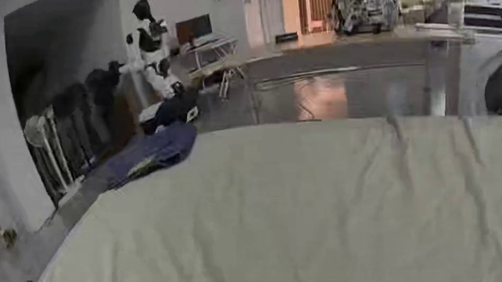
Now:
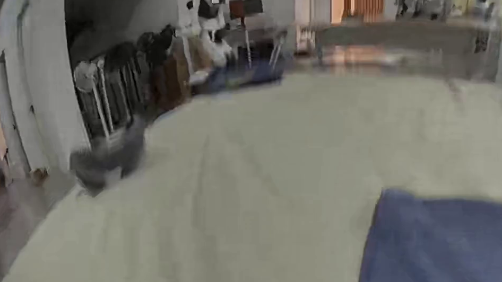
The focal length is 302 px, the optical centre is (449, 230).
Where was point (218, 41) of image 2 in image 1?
[164, 72]
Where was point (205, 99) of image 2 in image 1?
[112, 195]
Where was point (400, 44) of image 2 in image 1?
[344, 64]
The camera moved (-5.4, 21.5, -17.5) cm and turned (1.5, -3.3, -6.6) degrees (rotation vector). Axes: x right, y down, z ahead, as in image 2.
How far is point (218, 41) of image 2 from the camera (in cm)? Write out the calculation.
In image 1: (164, 72)
Lens distortion: too large to triangulate
Estimated depth ≈ 227.6 cm
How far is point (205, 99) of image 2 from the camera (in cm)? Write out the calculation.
In image 1: (112, 195)
Lens distortion: too large to triangulate
Estimated depth ≈ 62.6 cm
